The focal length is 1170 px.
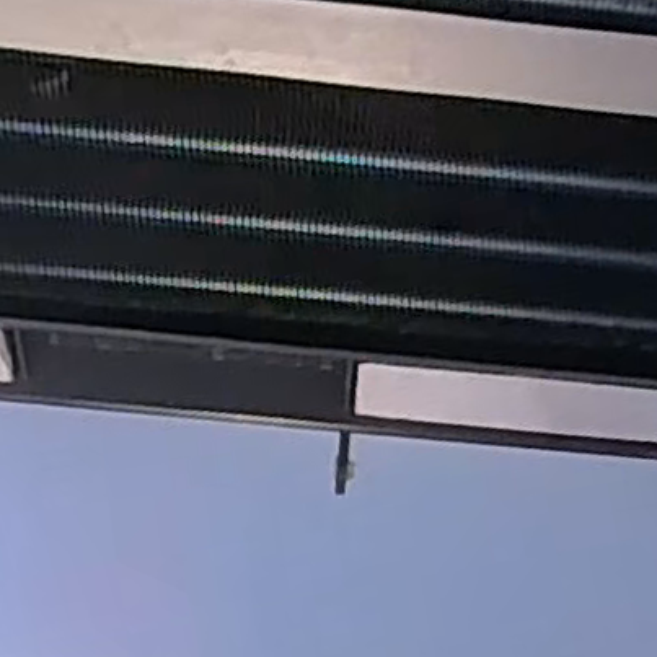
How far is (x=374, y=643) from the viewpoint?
102.7 cm

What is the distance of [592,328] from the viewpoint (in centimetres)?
28.7

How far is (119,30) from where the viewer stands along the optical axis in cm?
24.9

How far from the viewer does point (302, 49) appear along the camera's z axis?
0.249 m

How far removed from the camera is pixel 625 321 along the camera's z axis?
28.4 centimetres

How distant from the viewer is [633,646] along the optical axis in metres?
0.968

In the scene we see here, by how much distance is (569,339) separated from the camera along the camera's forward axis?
0.954 feet
